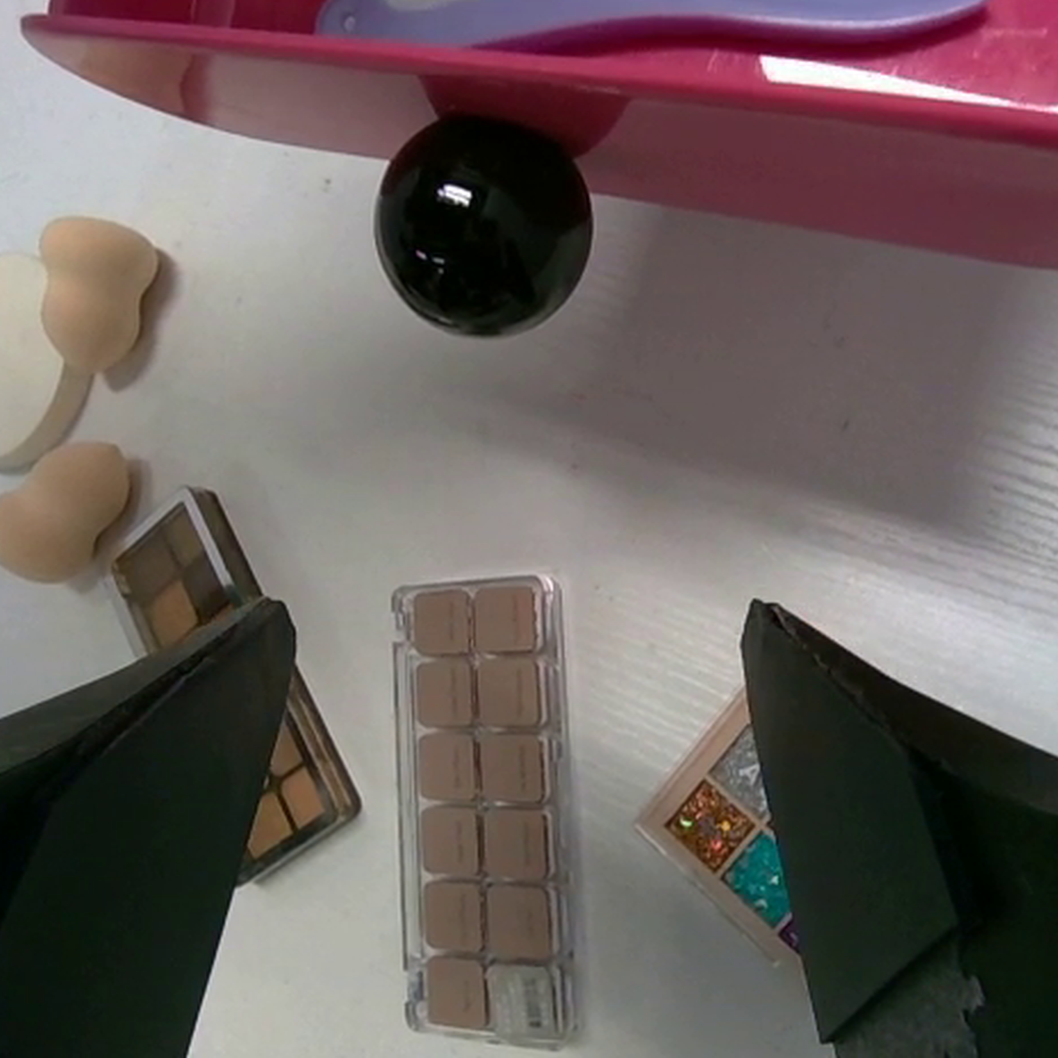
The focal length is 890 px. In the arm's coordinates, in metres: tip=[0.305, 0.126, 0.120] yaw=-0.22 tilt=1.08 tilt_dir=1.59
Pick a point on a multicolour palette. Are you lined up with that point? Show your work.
Multicolour palette: pixel (706, 820)
Where the gripper would land if lowered straight down: (684, 639)
Error right in the picture ≈ 0.005 m
Error up in the picture ≈ -0.047 m
Picture right, in the arm's axes = (cos(yaw), sin(yaw)) = (cos(-0.22), sin(-0.22)) = (0.976, -0.218)
Picture up, in the arm's axes = (-sin(yaw), cos(yaw)) = (0.218, 0.976)
Move = error right × picture right + error up × picture up = 0.005 × (0.976, -0.218) + (-0.047) × (0.218, 0.976) = (-0.005, -0.047) m
New position = tip + move = (0.305, 0.126) + (-0.005, -0.047) = (0.300, 0.079) m
Length of the move = √((-0.005)² + (-0.047)²) = 0.047 m
Lined up (within 0.02 m)? 0.047 ≥ 0.02, so no
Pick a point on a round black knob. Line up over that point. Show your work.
Round black knob: pixel (485, 215)
Where the gripper would land if lowered straight down: (684, 639)
Error right in the picture ≈ 0.014 m (measured parallel to the ground, though from here the point appears left of the landing spot)
Error up in the picture ≈ 0.051 m
Picture right, in the arm's axes = (cos(yaw), sin(yaw)) = (cos(-0.22), sin(-0.22)) = (0.976, -0.218)
Picture up, in the arm's axes = (-sin(yaw), cos(yaw)) = (0.218, 0.976)
Move = error right × picture right + error up × picture up = 0.014 × (0.976, -0.218) + 0.051 × (0.218, 0.976) = (0.025, 0.047) m
New position = tip + move = (0.305, 0.126) + (0.025, 0.047) = (0.330, 0.173) m
Length of the move = √(0.025² + 0.047²) = 0.053 m
Lined up before moving (within 0.02 m)? 0.053 ≥ 0.02, so no
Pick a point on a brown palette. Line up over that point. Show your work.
Brown palette: pixel (180, 569)
Where the gripper would land if lowered straight down: (684, 639)
Error right in the picture ≈ -0.183 m
Error up in the picture ≈ 0.024 m
Picture right, in the arm's axes = (cos(yaw), sin(yaw)) = (cos(-0.22), sin(-0.22)) = (0.976, -0.218)
Picture up, in the arm's axes = (-sin(yaw), cos(yaw)) = (0.218, 0.976)
Move = error right × picture right + error up × picture up = -0.183 × (0.976, -0.218) + 0.024 × (0.218, 0.976) = (-0.173, 0.063) m
New position = tip + move = (0.305, 0.126) + (-0.173, 0.063) = (0.132, 0.189) m
Length of the move = √((-0.173)² + 0.063²) = 0.184 m
Lined up before moving (within 0.02 m)? 0.184 ≥ 0.02, so no
